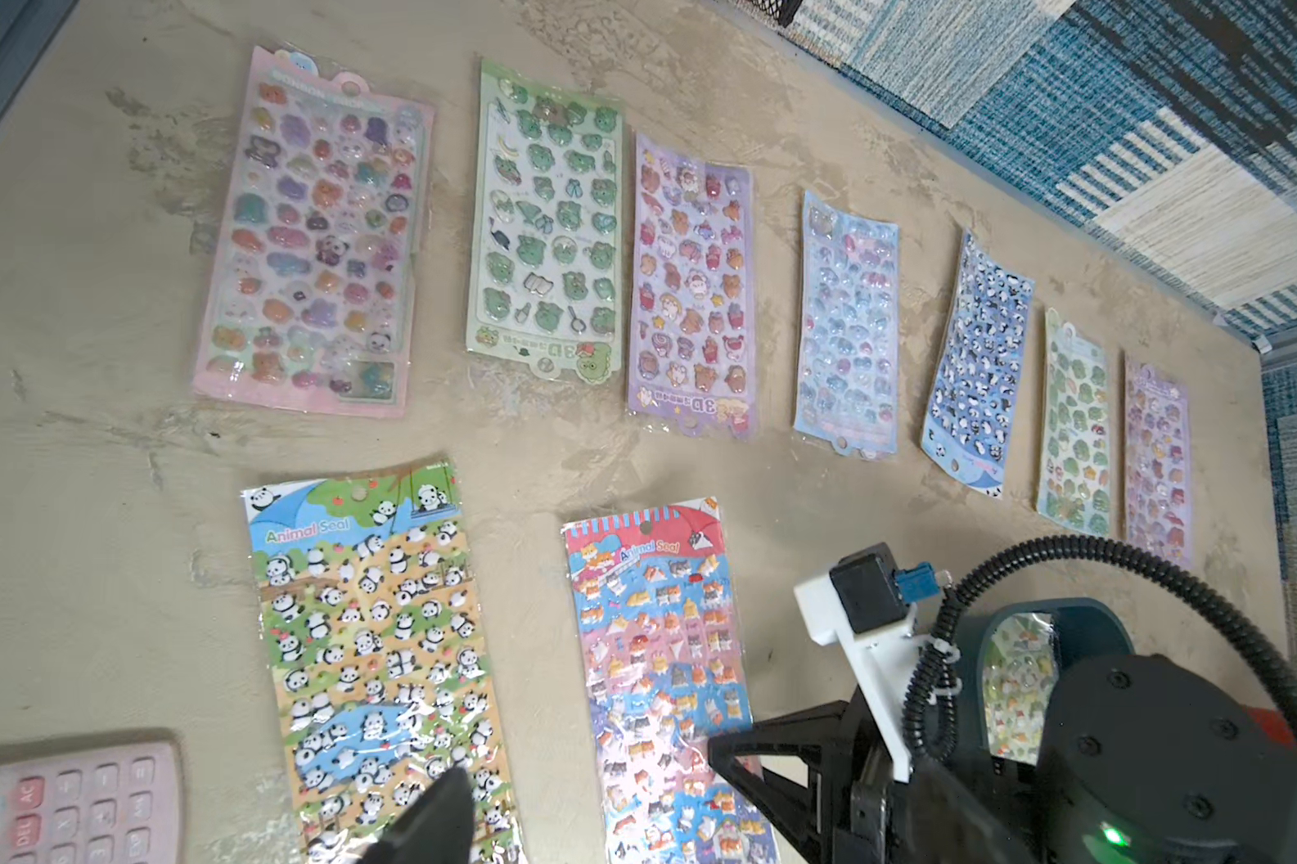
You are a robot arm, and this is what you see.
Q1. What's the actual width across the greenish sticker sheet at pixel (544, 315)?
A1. My estimate is 92 millimeters.

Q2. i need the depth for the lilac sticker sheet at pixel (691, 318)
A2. 387 millimeters from the camera.

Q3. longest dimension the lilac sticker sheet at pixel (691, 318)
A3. 199 millimeters.

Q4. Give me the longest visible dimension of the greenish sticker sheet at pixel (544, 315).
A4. around 196 millimeters

